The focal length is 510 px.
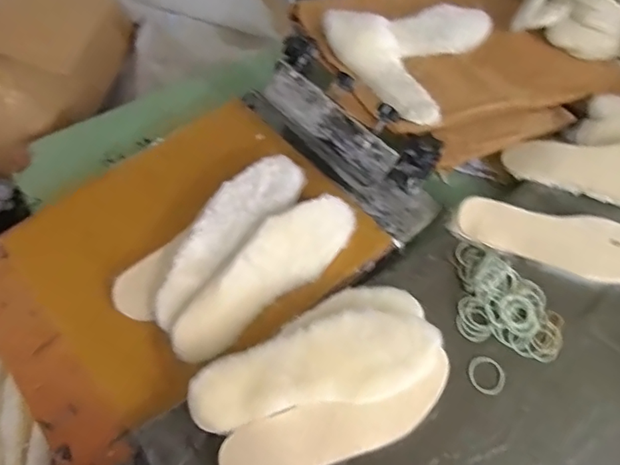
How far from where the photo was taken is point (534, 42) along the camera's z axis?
0.890 m

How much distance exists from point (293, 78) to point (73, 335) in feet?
1.478

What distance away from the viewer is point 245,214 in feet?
2.184

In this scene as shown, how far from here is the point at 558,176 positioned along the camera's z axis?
75.1cm

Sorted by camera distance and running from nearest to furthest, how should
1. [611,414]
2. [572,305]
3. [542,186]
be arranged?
1. [611,414]
2. [572,305]
3. [542,186]

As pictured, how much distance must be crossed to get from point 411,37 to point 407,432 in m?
0.620

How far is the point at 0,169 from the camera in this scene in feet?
2.867

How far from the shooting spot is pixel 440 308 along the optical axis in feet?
2.095

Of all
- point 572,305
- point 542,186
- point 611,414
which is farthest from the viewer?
point 542,186

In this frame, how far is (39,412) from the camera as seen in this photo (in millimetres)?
587

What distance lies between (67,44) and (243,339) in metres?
0.599

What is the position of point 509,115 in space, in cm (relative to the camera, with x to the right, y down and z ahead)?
(30.3, -17.7, 77.4)

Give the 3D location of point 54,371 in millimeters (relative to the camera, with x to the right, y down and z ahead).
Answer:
(-304, 165, 605)

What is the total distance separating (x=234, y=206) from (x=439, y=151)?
10.94 inches

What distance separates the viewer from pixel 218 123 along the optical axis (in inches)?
30.56

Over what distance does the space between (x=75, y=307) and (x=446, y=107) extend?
23.91 inches

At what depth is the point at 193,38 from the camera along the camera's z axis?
3.625 ft

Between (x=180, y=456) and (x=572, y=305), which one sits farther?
(x=572, y=305)

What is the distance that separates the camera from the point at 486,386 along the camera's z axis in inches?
23.81

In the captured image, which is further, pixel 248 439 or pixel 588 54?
pixel 588 54

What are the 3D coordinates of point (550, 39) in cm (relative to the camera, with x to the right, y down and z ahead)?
(41.1, -33.0, 87.1)

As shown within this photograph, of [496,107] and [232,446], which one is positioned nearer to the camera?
[232,446]

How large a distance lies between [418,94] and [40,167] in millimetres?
600
